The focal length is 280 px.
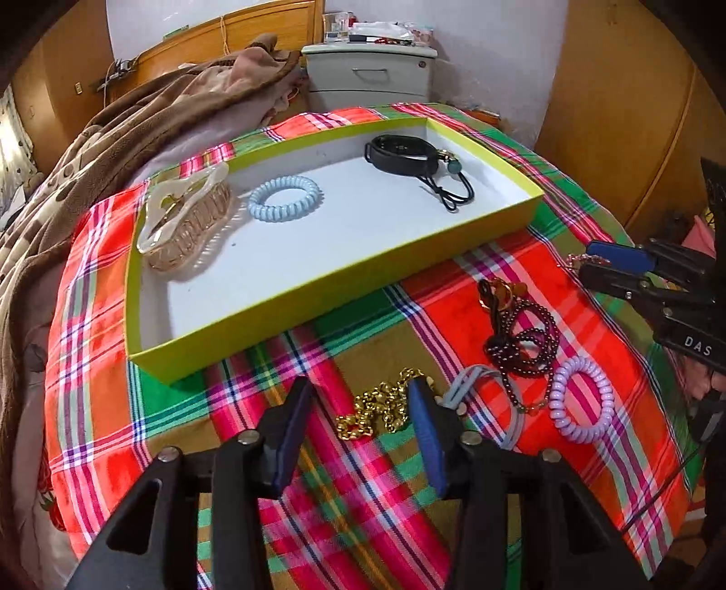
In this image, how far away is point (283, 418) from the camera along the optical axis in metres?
0.09

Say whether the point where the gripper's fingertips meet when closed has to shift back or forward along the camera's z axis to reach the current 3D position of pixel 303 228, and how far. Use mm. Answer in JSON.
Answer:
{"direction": "forward", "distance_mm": 47}

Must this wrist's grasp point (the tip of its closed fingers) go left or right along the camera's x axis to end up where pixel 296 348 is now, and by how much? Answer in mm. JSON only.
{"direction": "left", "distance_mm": 30}

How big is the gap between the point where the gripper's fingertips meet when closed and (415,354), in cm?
3.1

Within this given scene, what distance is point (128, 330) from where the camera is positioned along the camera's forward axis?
102 mm

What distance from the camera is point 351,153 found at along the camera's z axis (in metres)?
0.23

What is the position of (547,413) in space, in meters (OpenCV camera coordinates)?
(0.099, 0.053, 0.114)

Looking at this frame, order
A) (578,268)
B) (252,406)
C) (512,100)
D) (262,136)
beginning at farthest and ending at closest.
(512,100), (262,136), (578,268), (252,406)

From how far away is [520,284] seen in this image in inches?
6.14

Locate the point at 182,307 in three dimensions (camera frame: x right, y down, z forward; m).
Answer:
(-0.108, -0.003, 0.146)

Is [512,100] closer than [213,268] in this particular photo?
No

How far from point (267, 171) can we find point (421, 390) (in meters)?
0.20

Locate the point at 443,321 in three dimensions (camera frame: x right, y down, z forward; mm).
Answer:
(44, 5, 141)

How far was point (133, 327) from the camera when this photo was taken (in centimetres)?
10.8

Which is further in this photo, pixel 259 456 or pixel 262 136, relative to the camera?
pixel 262 136

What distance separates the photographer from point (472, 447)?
0.07 metres

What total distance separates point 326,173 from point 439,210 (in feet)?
0.33

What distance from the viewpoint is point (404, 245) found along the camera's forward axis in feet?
0.41

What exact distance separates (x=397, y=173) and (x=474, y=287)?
12.2cm

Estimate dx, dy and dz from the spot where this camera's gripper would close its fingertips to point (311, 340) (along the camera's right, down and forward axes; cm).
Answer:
(-2.3, -2.1, 0.6)

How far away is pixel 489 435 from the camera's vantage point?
0.11 meters

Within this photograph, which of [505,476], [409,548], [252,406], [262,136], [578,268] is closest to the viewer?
[505,476]

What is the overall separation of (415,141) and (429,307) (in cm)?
17.7

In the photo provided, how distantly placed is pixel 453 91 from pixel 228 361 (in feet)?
4.12

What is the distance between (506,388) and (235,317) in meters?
0.13

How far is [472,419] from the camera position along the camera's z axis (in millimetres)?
117

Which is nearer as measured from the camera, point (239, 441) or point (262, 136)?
point (239, 441)
